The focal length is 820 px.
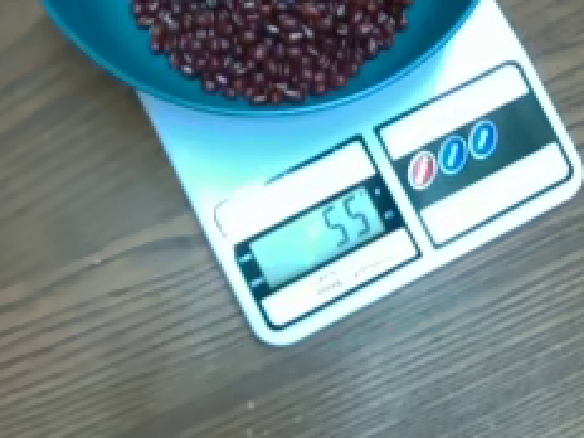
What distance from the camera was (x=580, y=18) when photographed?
36.3 cm

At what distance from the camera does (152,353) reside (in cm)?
34.4

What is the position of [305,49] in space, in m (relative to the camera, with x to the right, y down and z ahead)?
(0.006, -0.066, 0.314)

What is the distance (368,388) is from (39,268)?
0.481ft

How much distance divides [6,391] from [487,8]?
0.256m

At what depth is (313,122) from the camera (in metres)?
0.335

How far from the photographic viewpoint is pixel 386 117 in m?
0.335

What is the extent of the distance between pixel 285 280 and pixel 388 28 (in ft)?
0.356

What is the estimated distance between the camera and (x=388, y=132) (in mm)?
335

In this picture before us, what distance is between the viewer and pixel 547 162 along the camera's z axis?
0.337m

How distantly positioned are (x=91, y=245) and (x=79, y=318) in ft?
0.100

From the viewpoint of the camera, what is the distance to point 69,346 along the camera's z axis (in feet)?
1.131

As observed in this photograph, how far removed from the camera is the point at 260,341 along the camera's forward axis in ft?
1.128

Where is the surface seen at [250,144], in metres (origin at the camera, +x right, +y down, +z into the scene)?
(-0.017, -0.031, 0.335)

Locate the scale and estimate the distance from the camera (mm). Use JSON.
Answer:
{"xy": [519, 195], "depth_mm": 336}

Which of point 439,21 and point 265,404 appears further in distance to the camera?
point 265,404

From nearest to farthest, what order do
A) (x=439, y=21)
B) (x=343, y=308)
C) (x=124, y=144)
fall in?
(x=439, y=21) < (x=343, y=308) < (x=124, y=144)

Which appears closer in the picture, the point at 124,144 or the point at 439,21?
the point at 439,21
